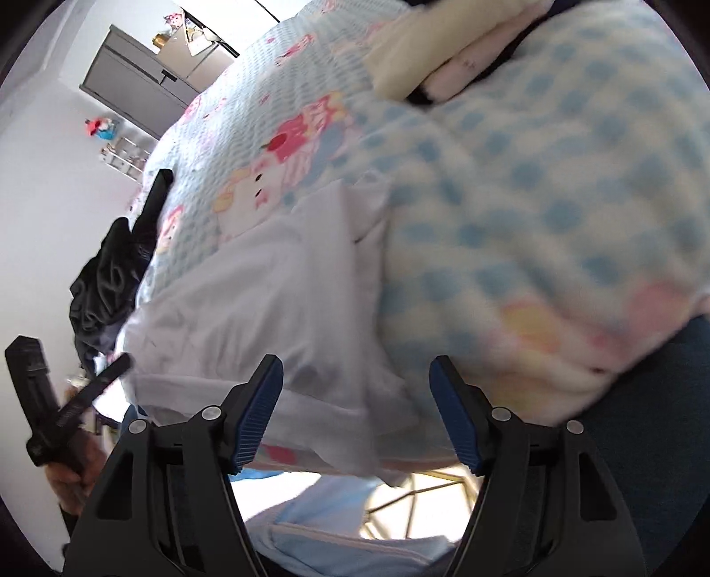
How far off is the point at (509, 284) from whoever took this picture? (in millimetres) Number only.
100
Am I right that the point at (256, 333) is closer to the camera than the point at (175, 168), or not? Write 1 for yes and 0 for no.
1
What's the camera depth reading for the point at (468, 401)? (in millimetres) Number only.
78
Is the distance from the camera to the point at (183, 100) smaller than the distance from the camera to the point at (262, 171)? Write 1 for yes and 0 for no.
0
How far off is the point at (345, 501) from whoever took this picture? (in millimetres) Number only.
275
